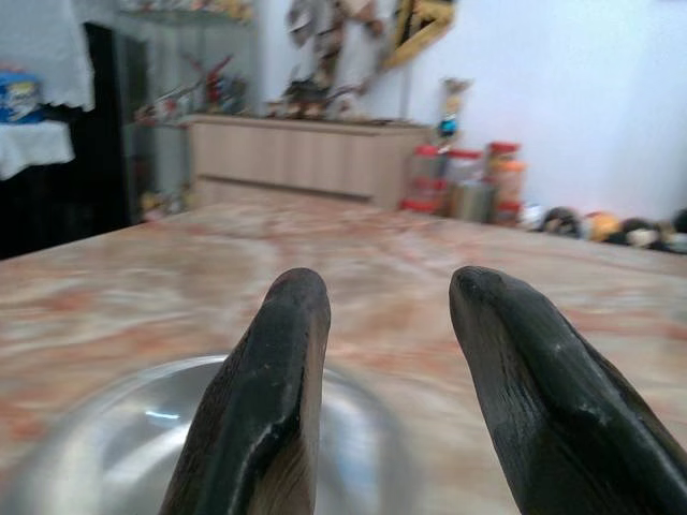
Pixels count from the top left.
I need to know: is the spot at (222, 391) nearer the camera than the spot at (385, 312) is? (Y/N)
Y

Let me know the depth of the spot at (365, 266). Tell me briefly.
Maybe 597 mm.

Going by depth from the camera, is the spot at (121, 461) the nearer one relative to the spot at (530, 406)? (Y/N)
N

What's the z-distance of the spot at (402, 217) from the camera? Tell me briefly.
Somewhere near 896 mm.

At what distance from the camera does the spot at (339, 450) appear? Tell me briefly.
Depth: 246 mm.

